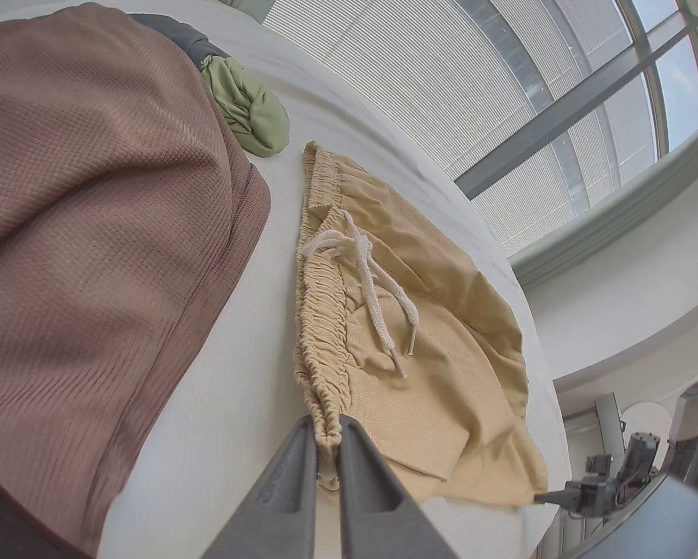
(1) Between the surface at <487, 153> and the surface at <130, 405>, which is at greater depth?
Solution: The surface at <487, 153>
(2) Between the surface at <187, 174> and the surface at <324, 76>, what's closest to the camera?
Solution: The surface at <187, 174>
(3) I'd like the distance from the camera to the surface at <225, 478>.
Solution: 8 centimetres
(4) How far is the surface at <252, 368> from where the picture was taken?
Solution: 12 centimetres
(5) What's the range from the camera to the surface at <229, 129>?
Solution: 18 centimetres
